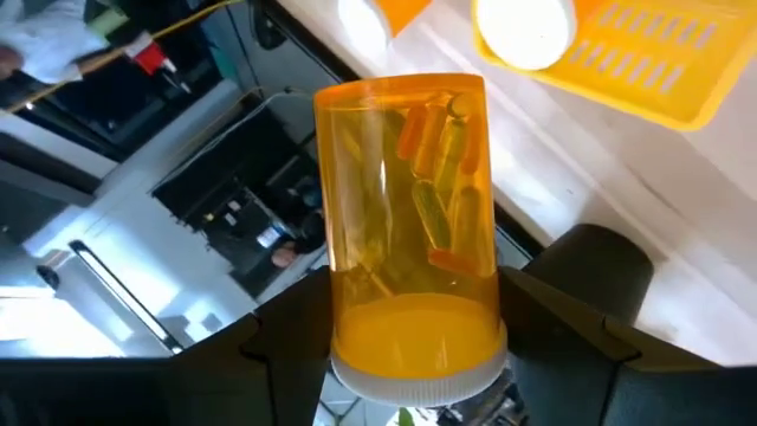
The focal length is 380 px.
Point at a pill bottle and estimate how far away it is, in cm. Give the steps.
Position in the image: (413, 225)
Endpoints: (329, 246), (494, 236)
Span in the image = √((494 - 329)² + (246 - 236)²) = 165 px
Actual span ≈ 3.8 cm
Distance = focal length · actual span / span in the image = 380 · 3.8 / 165 = 8.8 cm
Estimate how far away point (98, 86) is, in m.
2.990
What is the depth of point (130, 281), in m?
3.337
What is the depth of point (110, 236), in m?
3.280
